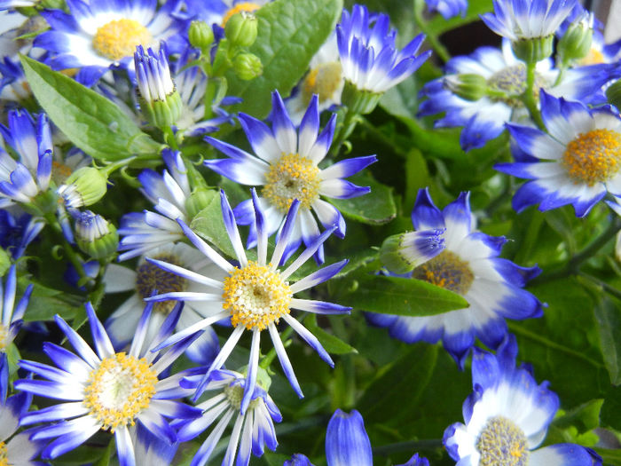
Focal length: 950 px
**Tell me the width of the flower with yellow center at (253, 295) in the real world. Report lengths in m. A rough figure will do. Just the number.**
0.04

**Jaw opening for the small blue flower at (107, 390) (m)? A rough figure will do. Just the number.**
0.03

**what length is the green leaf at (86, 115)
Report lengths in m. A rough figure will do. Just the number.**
0.03

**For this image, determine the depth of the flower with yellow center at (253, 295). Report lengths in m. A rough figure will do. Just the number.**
0.18

